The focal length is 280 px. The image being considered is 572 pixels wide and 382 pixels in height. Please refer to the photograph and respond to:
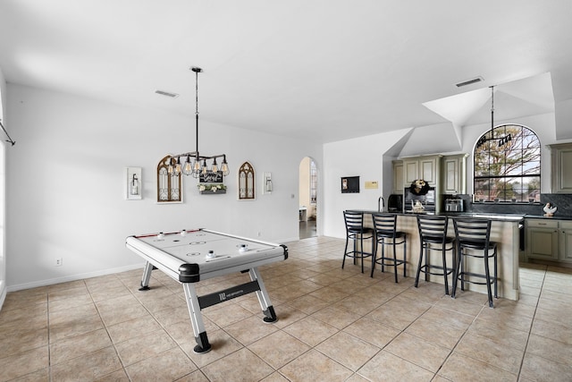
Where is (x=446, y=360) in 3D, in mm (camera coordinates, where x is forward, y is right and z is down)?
(2314, 1309, 1386)

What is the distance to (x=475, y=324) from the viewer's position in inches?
115

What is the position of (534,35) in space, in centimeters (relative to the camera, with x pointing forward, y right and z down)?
(264, 231, -145)

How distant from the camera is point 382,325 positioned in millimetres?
2922

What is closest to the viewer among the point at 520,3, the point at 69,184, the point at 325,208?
the point at 520,3

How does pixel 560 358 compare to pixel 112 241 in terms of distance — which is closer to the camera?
pixel 560 358

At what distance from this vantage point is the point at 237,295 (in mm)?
2990

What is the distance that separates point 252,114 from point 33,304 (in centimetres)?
422

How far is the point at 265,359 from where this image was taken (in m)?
2.37

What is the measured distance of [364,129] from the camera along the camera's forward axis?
672 cm

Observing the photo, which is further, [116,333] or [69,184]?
[69,184]

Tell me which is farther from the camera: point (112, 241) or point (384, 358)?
point (112, 241)

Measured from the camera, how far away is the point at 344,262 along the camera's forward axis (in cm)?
518

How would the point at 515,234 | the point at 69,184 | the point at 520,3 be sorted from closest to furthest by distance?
1. the point at 520,3
2. the point at 515,234
3. the point at 69,184

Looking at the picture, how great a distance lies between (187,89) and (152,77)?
0.52 meters

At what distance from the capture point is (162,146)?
5254 mm

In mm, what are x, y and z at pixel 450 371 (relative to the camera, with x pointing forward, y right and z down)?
(2180, 1267, 1387)

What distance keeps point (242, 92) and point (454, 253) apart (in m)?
3.78

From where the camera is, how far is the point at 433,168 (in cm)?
668

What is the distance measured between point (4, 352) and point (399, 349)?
344 centimetres

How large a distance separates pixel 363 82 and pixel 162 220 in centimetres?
414

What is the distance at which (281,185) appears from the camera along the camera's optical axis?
7.27 metres

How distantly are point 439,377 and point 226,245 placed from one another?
2.41 metres
